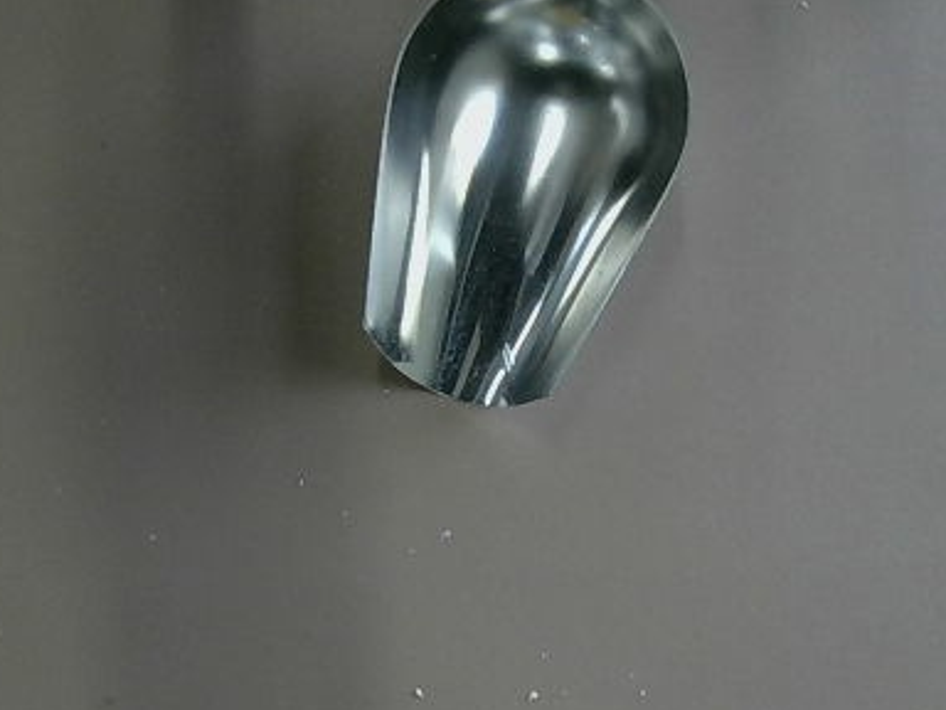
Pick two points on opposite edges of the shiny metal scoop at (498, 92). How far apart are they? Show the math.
True size ≈ 9.5 cm
Endpoints: (392, 78), (685, 117)
Size in pixels = √((685 − 392)² + (117 − 78)²) = 296 px
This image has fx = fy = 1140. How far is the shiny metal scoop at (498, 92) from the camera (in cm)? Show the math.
Distance from the camera = focal length × true size ÷ size in pixels = 1140 × 9.5 ÷ 296 = 36.6 cm
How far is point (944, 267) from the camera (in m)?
0.405
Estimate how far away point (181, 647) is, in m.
0.394
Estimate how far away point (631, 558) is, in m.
0.398
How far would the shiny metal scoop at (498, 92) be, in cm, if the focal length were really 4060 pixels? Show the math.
Distance from the camera = focal length × true size ÷ size in pixels = 4060 × 9.5 ÷ 296 = 130.3 cm
